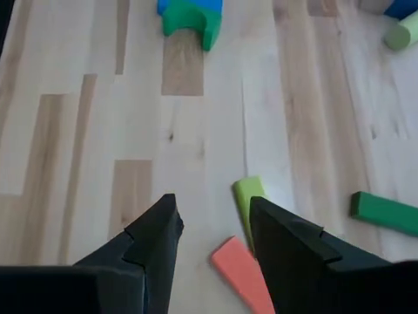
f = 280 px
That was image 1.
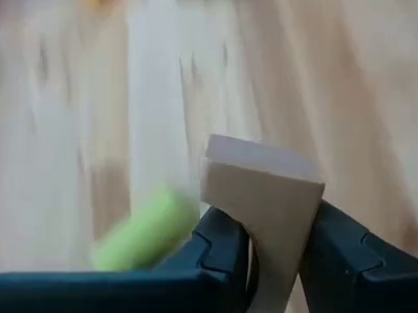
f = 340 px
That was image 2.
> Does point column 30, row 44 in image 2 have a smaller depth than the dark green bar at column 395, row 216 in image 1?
no
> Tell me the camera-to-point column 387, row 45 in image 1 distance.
13.8 inches
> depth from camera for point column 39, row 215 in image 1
10.0 inches
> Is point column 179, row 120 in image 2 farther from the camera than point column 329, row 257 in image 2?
yes
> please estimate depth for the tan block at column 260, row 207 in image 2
3.2 inches
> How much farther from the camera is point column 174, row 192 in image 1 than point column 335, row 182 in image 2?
2.7 inches
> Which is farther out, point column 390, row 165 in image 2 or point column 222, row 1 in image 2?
point column 222, row 1 in image 2
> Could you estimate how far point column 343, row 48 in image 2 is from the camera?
9.2 inches
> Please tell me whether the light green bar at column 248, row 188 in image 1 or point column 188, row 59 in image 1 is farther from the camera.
point column 188, row 59 in image 1
